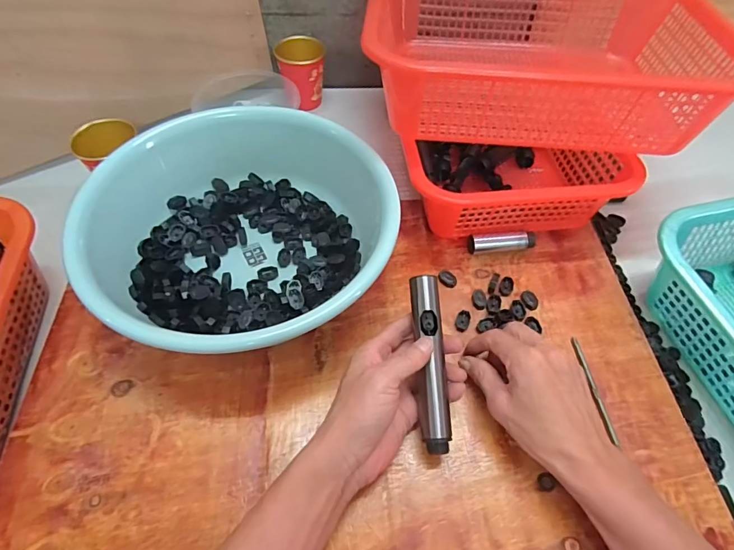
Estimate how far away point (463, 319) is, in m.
0.457
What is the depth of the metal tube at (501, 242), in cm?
51.0
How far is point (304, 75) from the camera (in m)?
0.619
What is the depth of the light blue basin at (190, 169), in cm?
45.3
